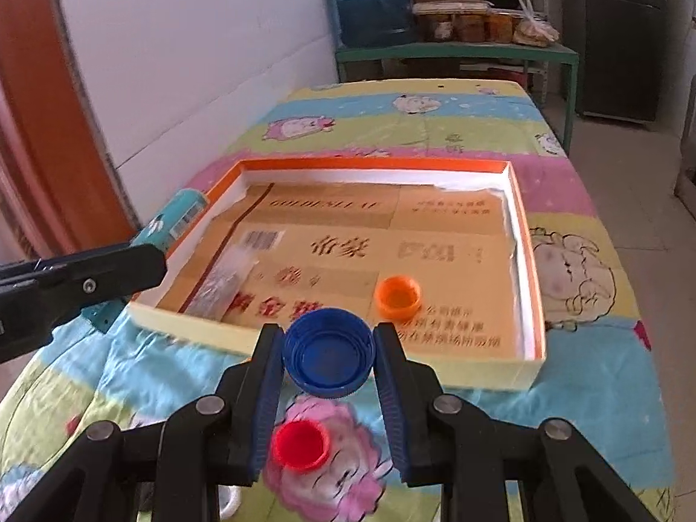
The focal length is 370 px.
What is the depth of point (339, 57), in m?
1.121
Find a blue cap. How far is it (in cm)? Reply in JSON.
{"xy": [328, 345], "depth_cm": 12.0}
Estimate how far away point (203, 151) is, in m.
0.527
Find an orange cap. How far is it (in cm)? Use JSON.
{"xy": [396, 294], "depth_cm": 25.6}
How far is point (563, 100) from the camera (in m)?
1.955
